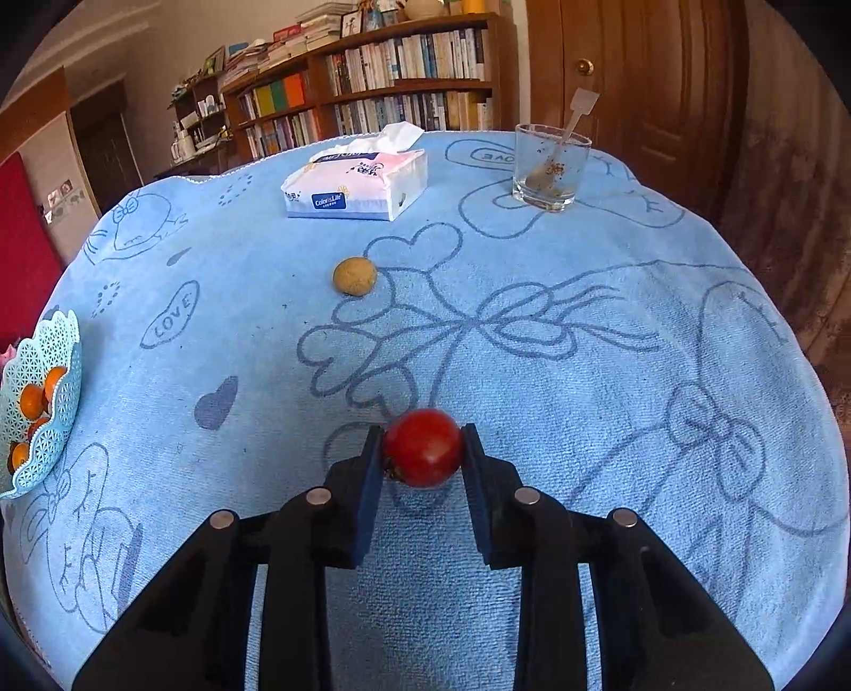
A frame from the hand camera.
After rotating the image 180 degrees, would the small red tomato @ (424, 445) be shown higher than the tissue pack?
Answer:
yes
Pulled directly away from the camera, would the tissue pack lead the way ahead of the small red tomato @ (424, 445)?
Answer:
yes
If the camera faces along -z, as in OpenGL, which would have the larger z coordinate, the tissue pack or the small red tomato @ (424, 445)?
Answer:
the small red tomato
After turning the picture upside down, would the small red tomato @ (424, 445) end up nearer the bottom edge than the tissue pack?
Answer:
no
